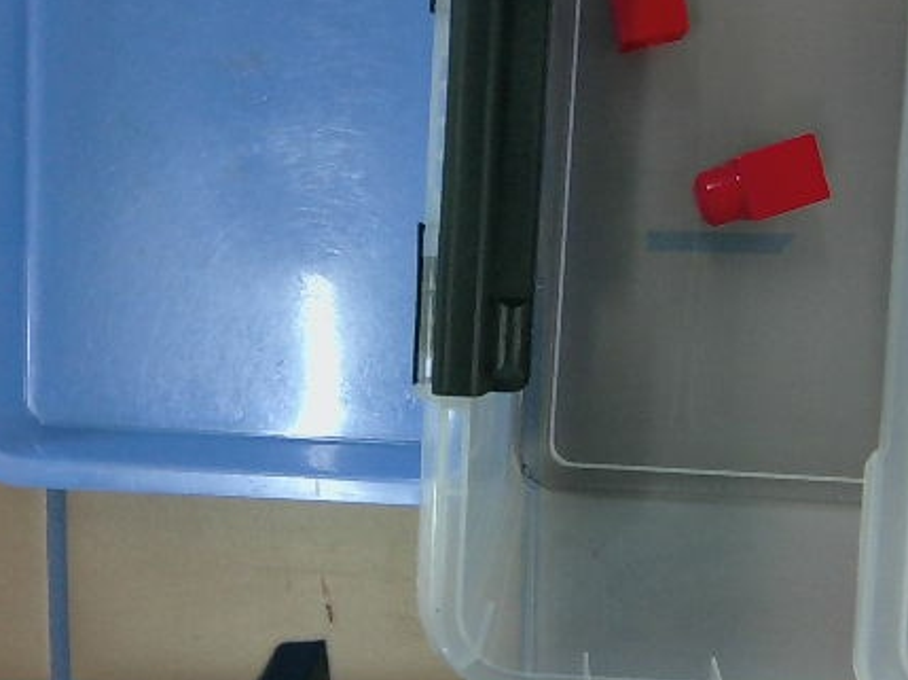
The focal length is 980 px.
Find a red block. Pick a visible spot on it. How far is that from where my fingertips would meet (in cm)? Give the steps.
Where the fingertips would meet: at (635, 648), depth ≈ 16.0 cm
Red block: at (773, 181), depth ≈ 44.9 cm
Ahead = object depth - fingertip depth = 44.9 - 16.0 = 28.9 cm
Right of the fingertips ≈ 8.4 cm
Down from the fingertips ≈ -10.9 cm
Total distance = √(ahead² + right² + down²) = √(28.9² + 8.4² + (-10.9)²) = 32.0 cm
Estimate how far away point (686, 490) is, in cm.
49.9
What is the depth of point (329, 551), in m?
0.500
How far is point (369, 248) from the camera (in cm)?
48.6
